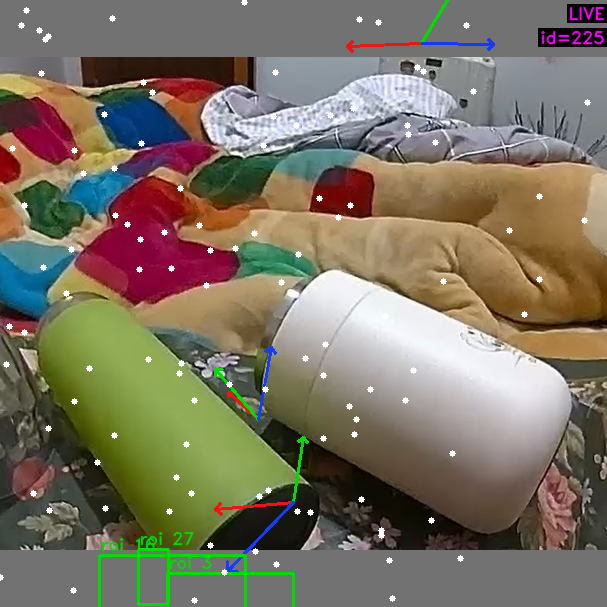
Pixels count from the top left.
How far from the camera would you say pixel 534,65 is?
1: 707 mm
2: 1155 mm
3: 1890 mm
3: 1890 mm
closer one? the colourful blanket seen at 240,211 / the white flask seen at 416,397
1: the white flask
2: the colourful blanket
1: the white flask
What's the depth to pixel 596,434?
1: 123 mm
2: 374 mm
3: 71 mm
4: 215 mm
2: 374 mm
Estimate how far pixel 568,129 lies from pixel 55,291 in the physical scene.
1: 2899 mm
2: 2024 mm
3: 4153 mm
2: 2024 mm
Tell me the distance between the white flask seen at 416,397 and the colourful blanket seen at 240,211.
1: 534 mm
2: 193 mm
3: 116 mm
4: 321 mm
1: 534 mm
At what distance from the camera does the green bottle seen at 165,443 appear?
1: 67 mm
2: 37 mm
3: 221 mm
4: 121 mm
3: 221 mm
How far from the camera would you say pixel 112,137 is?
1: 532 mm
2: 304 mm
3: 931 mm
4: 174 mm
3: 931 mm
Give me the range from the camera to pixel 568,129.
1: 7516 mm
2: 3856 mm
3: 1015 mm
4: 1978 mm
4: 1978 mm
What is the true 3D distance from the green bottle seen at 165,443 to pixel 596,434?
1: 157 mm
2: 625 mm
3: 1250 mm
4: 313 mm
4: 313 mm
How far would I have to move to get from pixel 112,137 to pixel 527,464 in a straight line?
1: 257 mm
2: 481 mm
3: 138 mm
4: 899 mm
4: 899 mm
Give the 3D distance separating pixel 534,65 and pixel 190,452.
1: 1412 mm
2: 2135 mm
2: 2135 mm
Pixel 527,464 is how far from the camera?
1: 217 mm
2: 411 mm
1: 217 mm
